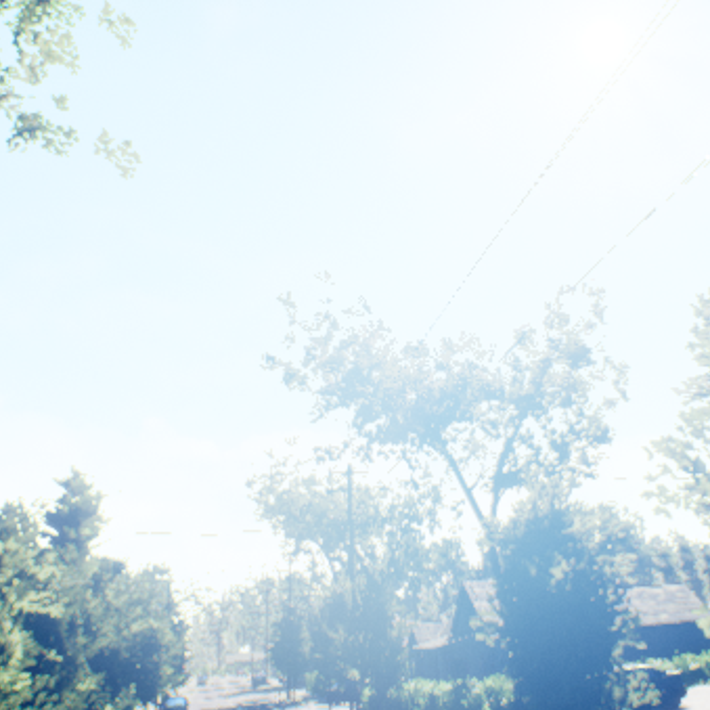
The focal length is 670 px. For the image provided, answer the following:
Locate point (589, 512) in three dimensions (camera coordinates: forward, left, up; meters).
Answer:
(14.25, -5.16, -3.38)

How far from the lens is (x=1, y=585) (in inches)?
486

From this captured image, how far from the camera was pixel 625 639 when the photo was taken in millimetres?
12966

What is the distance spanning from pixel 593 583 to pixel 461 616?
46.0 metres

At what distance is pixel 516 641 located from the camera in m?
14.3

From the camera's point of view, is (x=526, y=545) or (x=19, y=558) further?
(x=526, y=545)

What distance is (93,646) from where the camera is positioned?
18873mm

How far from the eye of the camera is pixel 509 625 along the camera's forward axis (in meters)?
13.5

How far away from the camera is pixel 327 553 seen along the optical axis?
70.5 meters

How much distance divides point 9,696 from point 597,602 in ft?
32.7

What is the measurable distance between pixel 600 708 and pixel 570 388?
22.1 metres

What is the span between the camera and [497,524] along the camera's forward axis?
47.8ft

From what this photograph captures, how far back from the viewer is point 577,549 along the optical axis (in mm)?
13228

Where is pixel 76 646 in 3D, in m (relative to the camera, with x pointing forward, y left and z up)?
(19.14, 7.21, -7.67)

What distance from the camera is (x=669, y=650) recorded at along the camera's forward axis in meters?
39.6

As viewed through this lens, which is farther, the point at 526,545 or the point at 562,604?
the point at 526,545

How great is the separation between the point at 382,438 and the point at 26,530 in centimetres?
2298

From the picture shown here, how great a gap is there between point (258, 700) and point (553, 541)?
60213mm

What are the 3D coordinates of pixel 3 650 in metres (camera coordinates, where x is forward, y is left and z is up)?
(12.14, 5.74, -4.88)

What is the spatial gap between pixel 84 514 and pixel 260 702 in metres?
30.4
